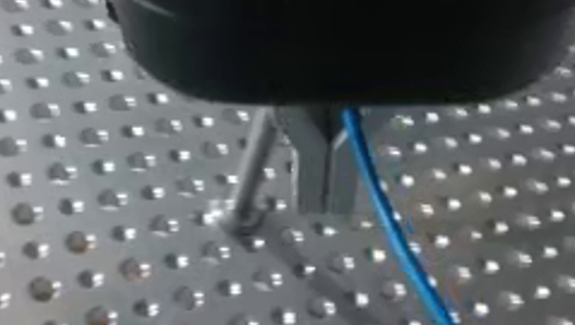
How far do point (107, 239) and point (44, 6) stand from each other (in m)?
0.116

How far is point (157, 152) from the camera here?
0.881 ft

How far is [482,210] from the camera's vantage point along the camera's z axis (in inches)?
11.43

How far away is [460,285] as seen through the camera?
0.267 m

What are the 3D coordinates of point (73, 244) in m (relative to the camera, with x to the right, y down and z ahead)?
(-0.070, 0.027, 0.239)

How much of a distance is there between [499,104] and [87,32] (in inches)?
7.17

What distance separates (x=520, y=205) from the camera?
297 mm

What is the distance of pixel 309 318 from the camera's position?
0.243 m

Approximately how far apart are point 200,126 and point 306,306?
0.278 ft

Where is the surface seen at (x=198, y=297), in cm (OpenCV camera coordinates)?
(-2.9, 4.4, 23.8)

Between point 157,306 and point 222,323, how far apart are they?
2.1 cm

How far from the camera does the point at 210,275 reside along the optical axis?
243mm

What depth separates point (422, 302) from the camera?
25.8 cm

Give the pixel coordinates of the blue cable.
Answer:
(424, 287)

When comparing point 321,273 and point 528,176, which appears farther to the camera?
point 528,176

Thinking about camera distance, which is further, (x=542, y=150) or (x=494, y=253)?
(x=542, y=150)

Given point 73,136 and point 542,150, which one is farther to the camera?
point 542,150

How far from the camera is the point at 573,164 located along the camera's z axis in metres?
0.320
